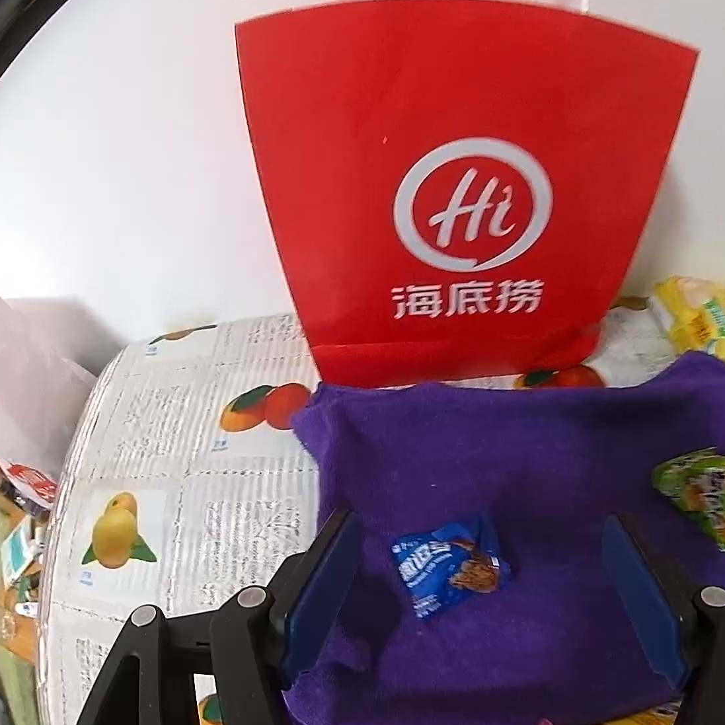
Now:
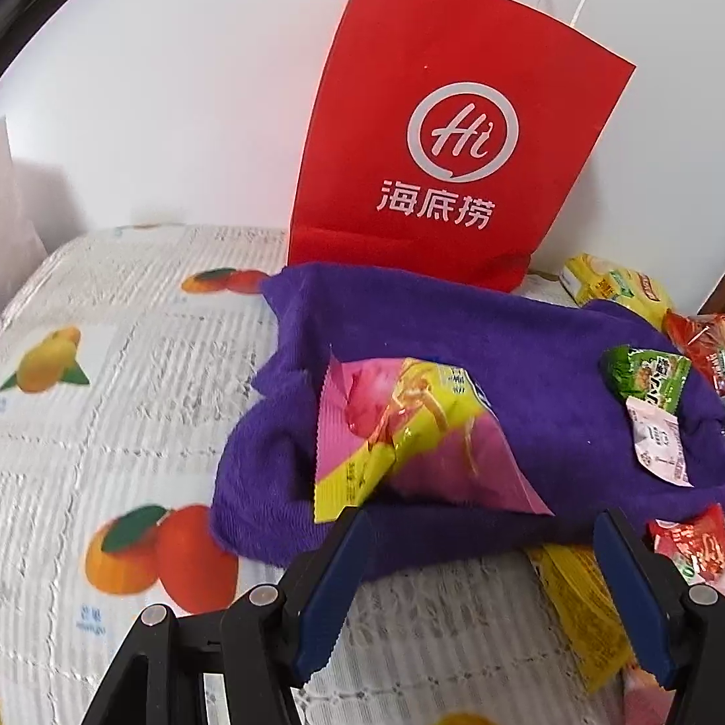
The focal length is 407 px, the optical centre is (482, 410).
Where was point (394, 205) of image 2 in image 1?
[416, 311]
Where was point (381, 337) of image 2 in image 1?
[426, 478]
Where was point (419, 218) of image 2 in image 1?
[450, 317]
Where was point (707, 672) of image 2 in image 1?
on the gripper
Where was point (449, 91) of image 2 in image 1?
[434, 161]
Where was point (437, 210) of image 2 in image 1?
[471, 304]
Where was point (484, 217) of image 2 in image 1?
[532, 298]
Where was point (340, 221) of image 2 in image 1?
[360, 335]
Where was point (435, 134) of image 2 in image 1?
[435, 222]
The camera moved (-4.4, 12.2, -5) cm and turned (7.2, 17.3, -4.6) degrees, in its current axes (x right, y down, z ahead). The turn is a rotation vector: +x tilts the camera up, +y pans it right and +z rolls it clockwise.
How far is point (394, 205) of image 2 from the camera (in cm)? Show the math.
Match in image 1: (416, 311)
Lens distortion: too large to triangulate
Depth by eye ≈ 28.7 cm
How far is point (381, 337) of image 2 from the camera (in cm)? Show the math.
Match in image 1: (426, 478)
Lens distortion: small
With the camera's turn undone = (426, 478) rotated by (-7.2, -17.3, 4.6) degrees = (278, 531)
Shift in y = 531 − 337 = 194 px
Pixels from centre = 531 − 410 = 121 px
Depth = (focal length × move down − pixels from centre × move ahead) ÷ shift = (407 × 12.2 − 121 × (-5)) ÷ 194 = (4965.4 − (-605)) ÷ 194 = 5570.4 ÷ 194 = 28.7 cm
